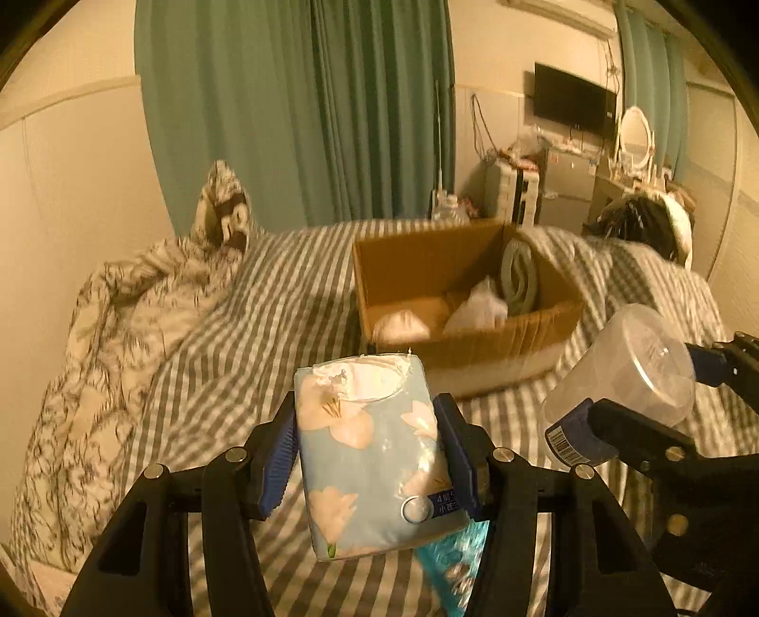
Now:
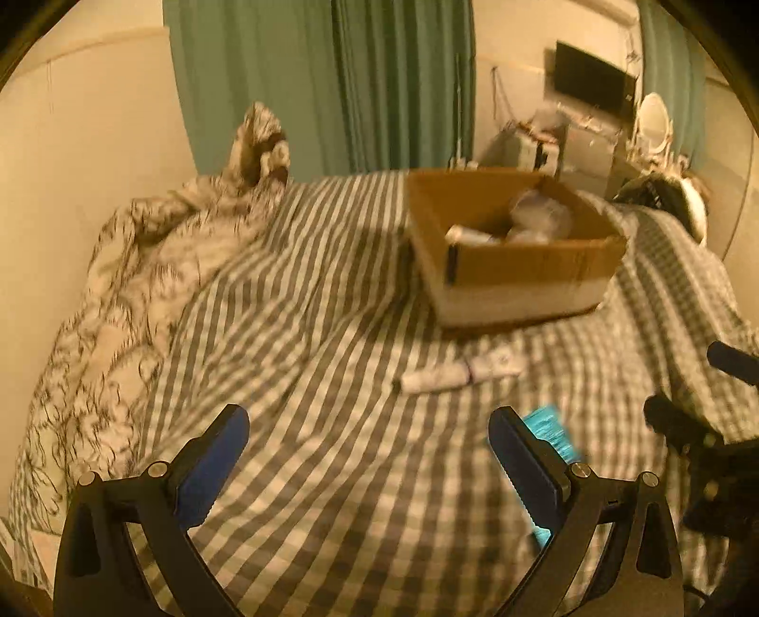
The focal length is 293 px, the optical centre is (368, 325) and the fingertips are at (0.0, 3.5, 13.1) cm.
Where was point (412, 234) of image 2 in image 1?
[361, 303]
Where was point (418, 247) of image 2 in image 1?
[364, 320]
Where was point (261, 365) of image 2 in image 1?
[214, 438]
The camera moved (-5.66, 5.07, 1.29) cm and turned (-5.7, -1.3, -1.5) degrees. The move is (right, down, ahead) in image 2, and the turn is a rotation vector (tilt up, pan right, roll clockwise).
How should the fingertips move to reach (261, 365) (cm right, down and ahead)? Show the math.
Match in image 1: (214, 438)
Lens distortion: too large to triangulate
Depth ≈ 25.9 cm
Right of the camera ≈ -10.0 cm
Down from the camera ≈ 3.7 cm
Offset = (right, down, depth) - fingertips = (-10.0, 3.7, 25.9) - (0.0, 3.5, 13.1) = (-10.0, 0.2, 12.8) cm
Between the fingers? no
